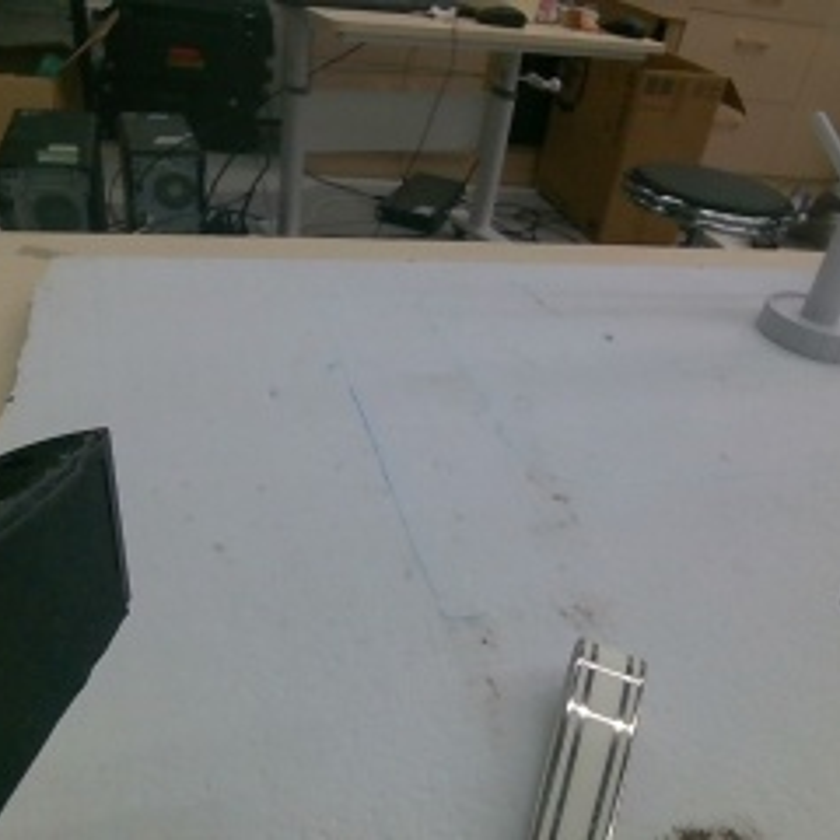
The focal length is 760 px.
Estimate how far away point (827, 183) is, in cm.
321.4
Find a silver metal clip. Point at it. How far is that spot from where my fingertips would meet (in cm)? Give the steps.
Where the fingertips would meet: at (479, 462), depth ≈ 11.2 cm
Silver metal clip: at (589, 743), depth ≈ 16.9 cm
Forward = object depth − fingertip depth = 16.9 − 11.2 = 5.7 cm
Right of the fingertips ≈ 3.0 cm
Down from the fingertips ≈ 6.7 cm
Straight-line distance = √(forward² + right² + down²) = √(5.7² + 3.0² + 6.7²) = 9.3 cm
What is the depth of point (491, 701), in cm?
20.0
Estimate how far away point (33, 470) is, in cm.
7.3
